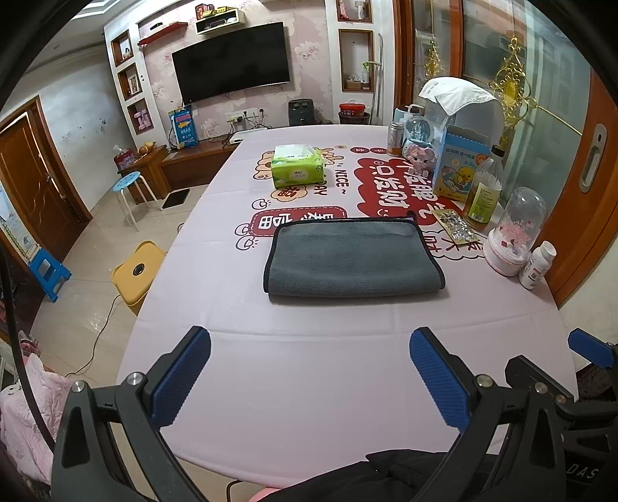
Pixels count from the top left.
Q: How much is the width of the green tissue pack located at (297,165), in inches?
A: 5.4
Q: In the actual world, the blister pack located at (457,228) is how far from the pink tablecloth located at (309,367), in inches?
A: 16.9
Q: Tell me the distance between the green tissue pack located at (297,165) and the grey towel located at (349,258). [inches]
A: 11.8
